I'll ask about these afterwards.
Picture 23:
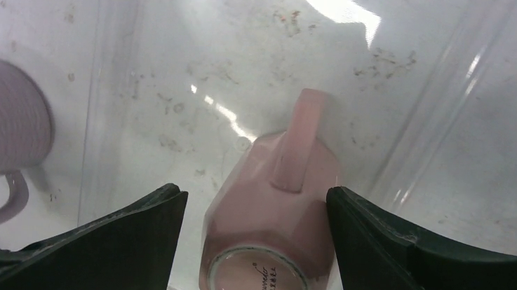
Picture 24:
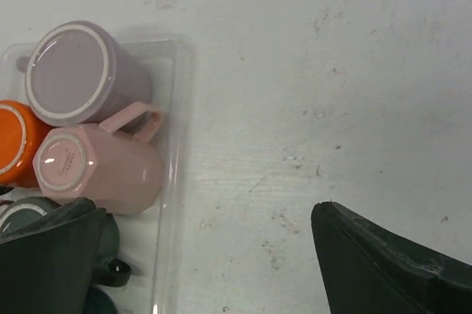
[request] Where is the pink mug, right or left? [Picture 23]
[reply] left
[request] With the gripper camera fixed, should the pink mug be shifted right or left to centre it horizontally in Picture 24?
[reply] right
